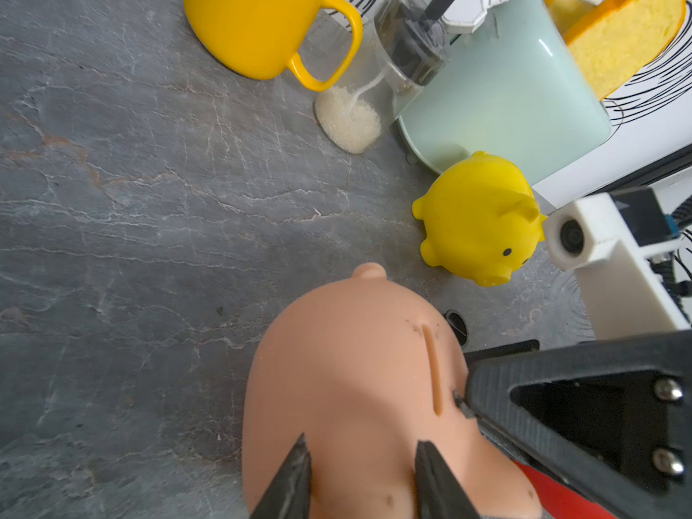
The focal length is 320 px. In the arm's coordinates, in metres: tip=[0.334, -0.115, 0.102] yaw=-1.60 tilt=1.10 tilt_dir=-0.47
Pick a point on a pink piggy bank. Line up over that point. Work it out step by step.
Pink piggy bank: at (352, 378)
Spot straight below the gripper: (362, 452)
Offset right in the image ~ 0.000 m
Offset up in the image ~ 0.021 m
Image right, in the arm's axes = (cos(yaw), sin(yaw)) = (cos(-1.60), sin(-1.60)) = (-0.029, -1.000)
Image up, in the arm's axes = (-sin(yaw), cos(yaw)) = (1.000, -0.029)
Move = offset right * image right + offset up * image up = 0.000 * (-0.029, -1.000) + 0.021 * (1.000, -0.029) = (0.021, -0.001) m
New position = tip + move = (0.334, -0.115) + (0.021, -0.001) = (0.355, -0.116) m
Distance to move = sqrt(0.021**2 + (-0.001)**2) = 0.021 m
Lined up already (within 0.02 m)? 0.021 >= 0.02, so no
